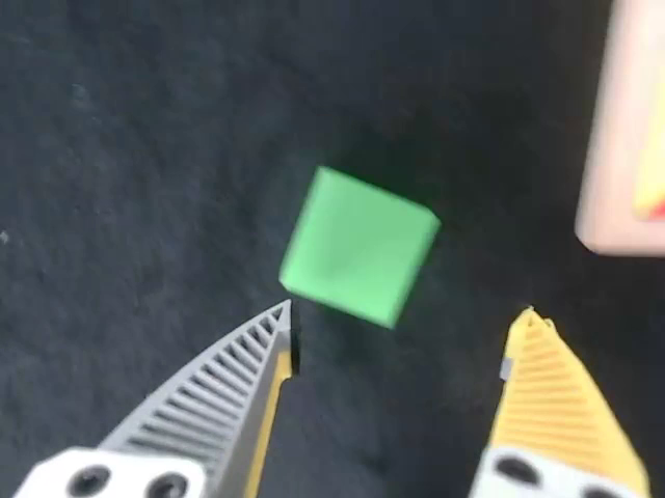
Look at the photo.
**Question:** Depth estimate for the green square @ column 358, row 248, please.
Options: 0.30 m | 0.14 m
**Answer:** 0.14 m

**Question:** Say the depth of the tray @ column 623, row 136.
Options: 0.13 m | 0.06 m | 0.56 m | 0.27 m
**Answer:** 0.13 m

**Question:** camera to the point at column 251, row 133 distance pls
Options: 0.28 m | 0.14 m | 0.07 m
**Answer:** 0.14 m

**Question:** In this image, is the point at column 215, row 276 over 0.4 m away from the camera?
Options: No | Yes
**Answer:** No

**Question:** What's the distance from my viewpoint to the point at column 106, row 195?
Options: 0.07 m | 0.15 m
**Answer:** 0.15 m

